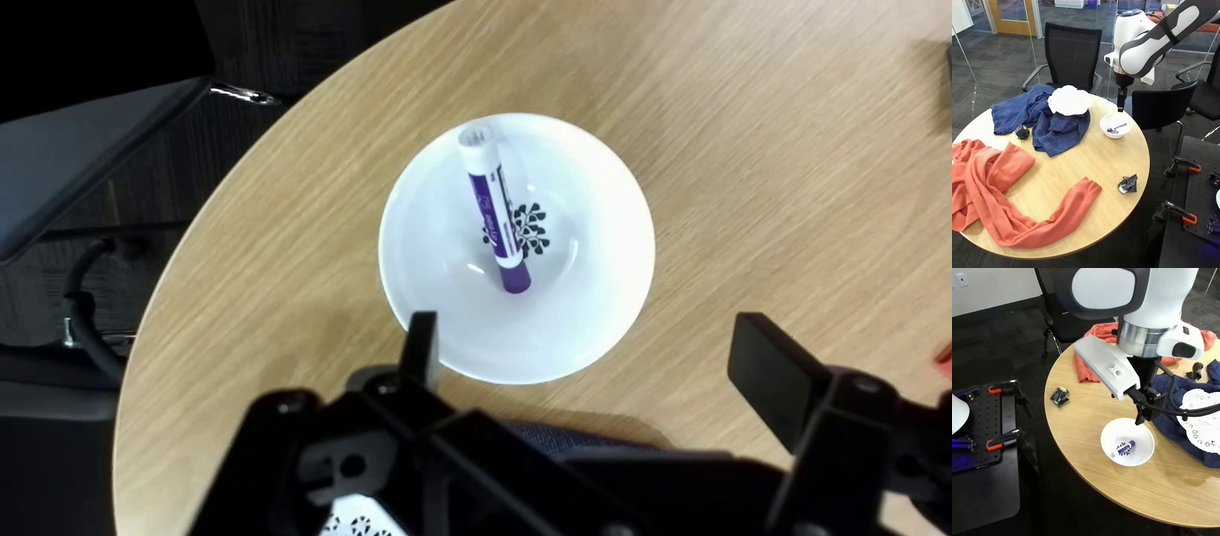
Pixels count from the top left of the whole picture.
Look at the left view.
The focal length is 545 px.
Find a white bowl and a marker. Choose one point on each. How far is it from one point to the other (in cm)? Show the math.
White bowl: at (616, 237), depth ≈ 30.4 cm
Marker: at (498, 214), depth ≈ 29.2 cm
Offset in the image plane ≈ 6.8 cm
Depth offset = 30.4 - 29.2 = 1.2 cm
Total distance = √(offset in the image plane² + depth offset²) = √(6.8² + 1.2²) = 6.9 cm
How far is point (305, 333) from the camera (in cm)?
38.0
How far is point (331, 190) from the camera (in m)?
0.351
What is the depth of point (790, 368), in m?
0.129
